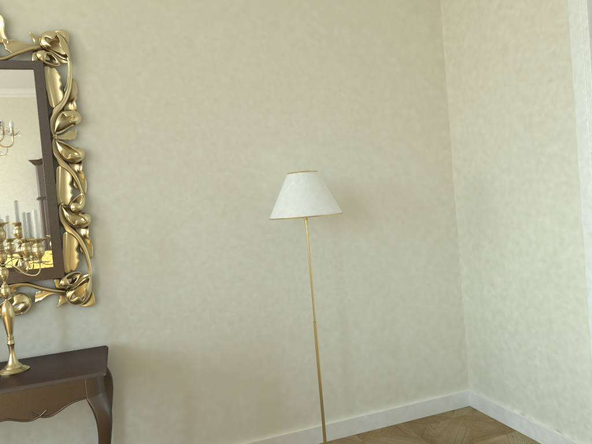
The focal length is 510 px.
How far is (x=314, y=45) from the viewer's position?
297cm

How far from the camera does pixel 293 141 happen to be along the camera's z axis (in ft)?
9.62

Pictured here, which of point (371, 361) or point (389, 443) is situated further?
point (371, 361)

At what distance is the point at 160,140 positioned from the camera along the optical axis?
2.69 meters

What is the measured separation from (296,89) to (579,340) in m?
1.97

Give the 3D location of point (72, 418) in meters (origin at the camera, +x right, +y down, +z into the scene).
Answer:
(-1.11, 0.98, 2.55)

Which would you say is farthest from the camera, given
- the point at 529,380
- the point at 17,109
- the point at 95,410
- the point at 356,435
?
the point at 356,435

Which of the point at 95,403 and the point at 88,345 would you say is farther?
the point at 88,345

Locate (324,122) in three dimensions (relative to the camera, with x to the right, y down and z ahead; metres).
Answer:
(0.17, -0.58, 2.99)

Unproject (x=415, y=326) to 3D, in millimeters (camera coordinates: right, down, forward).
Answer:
(749, 655, 3201)

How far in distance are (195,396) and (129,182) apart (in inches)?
46.7

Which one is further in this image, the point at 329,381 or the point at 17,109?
the point at 329,381

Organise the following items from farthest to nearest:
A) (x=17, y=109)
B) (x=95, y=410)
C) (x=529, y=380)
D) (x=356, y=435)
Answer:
(x=356, y=435) → (x=529, y=380) → (x=17, y=109) → (x=95, y=410)

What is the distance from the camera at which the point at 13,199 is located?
242 cm

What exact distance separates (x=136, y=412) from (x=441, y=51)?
277cm

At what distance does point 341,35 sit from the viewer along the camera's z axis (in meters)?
3.03

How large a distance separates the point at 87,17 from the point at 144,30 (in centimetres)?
28

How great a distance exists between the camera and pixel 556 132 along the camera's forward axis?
2.50 m

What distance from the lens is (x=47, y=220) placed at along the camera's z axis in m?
2.47

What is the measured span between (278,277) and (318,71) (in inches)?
47.7

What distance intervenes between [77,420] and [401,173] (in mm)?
2251

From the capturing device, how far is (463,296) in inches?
130

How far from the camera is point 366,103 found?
10.1 ft
